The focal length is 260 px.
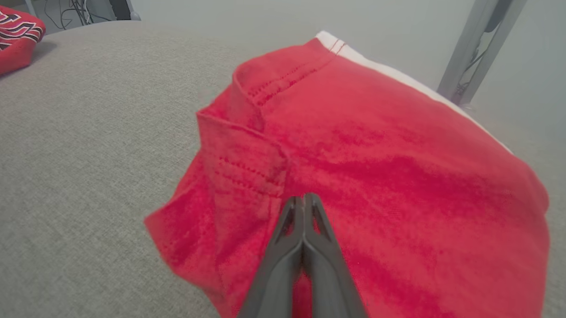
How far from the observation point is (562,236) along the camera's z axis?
5.26 inches

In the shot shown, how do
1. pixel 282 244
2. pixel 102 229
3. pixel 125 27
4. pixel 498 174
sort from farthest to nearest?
pixel 125 27 > pixel 102 229 > pixel 498 174 > pixel 282 244

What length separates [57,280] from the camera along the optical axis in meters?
0.123

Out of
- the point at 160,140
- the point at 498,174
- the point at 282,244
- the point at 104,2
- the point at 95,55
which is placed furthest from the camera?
the point at 104,2

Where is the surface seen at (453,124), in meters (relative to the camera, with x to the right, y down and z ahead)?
(0.081, -0.017, 0.120)

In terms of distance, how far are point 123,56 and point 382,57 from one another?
46.7 centimetres

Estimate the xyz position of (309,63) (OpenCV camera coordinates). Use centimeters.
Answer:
(1.4, -5.2, 14.6)

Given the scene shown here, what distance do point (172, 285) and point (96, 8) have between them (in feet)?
5.906

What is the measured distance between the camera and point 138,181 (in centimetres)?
16.5

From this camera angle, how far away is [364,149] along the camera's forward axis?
0.376ft

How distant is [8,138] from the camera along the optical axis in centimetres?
20.2

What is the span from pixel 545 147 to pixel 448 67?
348 millimetres

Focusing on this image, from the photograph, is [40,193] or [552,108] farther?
[552,108]

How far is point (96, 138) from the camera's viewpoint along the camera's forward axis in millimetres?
197

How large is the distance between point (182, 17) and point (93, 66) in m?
0.611

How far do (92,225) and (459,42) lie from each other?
0.588 meters

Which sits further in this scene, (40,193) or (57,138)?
(57,138)

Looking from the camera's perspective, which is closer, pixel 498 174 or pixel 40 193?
pixel 498 174

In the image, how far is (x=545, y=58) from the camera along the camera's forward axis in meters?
0.404

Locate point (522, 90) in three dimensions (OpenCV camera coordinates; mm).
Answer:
(435, -126, 446)

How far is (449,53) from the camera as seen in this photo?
481mm

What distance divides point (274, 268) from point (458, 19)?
1.837 feet

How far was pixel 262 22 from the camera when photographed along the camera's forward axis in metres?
0.667
